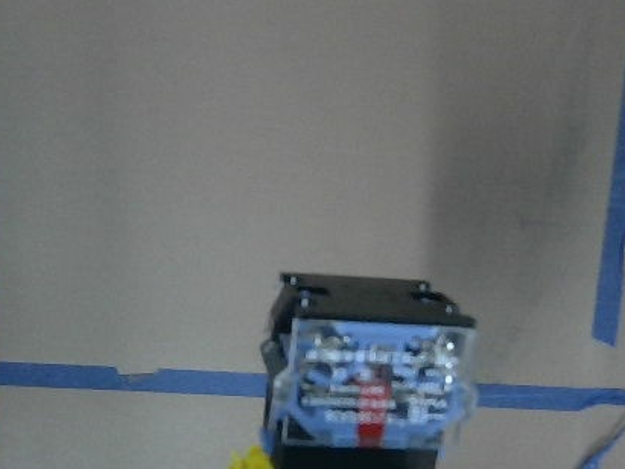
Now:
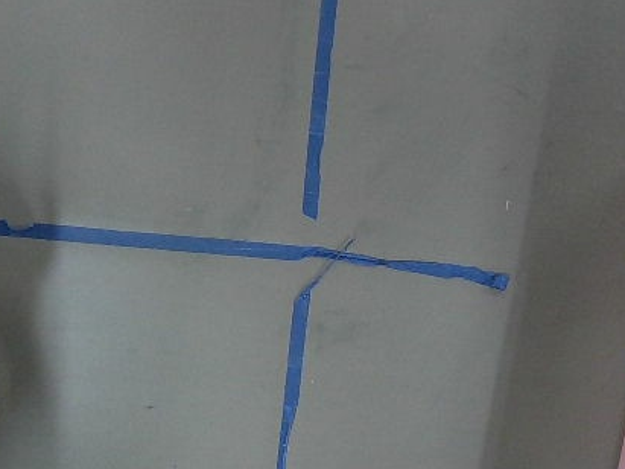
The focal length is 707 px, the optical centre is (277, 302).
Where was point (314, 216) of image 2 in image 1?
[611, 341]
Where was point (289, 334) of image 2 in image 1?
out of view
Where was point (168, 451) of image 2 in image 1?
out of view
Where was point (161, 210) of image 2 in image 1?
hidden
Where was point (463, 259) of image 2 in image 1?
out of view
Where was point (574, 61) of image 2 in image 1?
out of view
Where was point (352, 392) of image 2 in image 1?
out of view
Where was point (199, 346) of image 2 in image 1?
out of view
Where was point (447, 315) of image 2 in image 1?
out of view
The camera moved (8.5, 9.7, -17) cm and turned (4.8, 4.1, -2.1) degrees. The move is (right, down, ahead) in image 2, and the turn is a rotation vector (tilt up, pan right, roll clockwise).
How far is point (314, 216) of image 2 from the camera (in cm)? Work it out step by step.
Match in image 1: (611, 341)
Lens distortion: small
Without the rotation = (611, 341) rotated by (-4.8, -4.1, 2.1) degrees = (551, 410)
Parallax in x = 551 − 314 = 237 px
Pixels from centre = 551 − 277 = 274 px
Depth = (focal length × move right − pixels from centre × move ahead) / parallax = (707 × 8.5 − 274 × (-17)) / 237 = (6009.5 − (-4658)) / 237 = 10667.5 / 237 = 45.0 cm
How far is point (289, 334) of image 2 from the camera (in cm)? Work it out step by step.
Match in image 1: out of view, so can't triangulate
Depth by eye ≈ 45.9 cm
